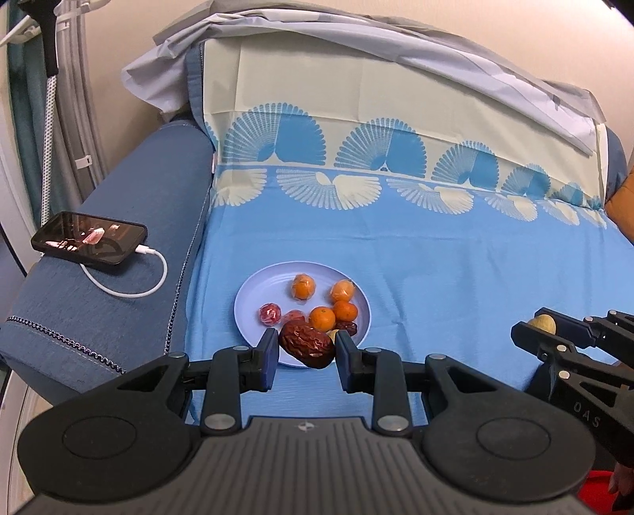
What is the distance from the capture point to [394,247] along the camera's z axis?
0.593 metres

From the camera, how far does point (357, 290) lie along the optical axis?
0.465 m

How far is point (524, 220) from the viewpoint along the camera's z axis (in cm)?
72.9

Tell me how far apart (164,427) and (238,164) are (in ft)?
2.390

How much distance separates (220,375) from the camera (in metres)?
0.082

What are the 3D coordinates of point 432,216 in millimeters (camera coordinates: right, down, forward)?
(310, -120, 687)

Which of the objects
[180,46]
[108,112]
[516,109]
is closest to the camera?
[180,46]

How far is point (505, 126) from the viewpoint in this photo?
0.728 metres

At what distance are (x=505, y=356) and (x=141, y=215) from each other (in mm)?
606

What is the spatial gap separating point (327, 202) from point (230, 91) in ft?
1.237

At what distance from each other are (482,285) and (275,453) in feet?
1.927

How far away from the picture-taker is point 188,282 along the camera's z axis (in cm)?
45.2

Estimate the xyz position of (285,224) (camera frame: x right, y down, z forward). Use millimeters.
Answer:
(-50, -86, 625)

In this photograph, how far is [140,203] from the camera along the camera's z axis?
1.242 ft

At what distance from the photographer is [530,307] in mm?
479

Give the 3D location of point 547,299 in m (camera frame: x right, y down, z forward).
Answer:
(0.536, 0.079, 0.498)

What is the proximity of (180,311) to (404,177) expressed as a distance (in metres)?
0.697

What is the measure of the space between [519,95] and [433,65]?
0.350 metres

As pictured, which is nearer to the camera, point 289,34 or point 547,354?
point 547,354

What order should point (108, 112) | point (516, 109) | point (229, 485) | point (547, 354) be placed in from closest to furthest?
point (229, 485) → point (547, 354) → point (516, 109) → point (108, 112)

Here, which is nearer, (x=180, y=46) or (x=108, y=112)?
(x=180, y=46)

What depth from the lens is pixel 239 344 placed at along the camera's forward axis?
15.35 inches

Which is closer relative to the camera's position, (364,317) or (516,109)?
(364,317)
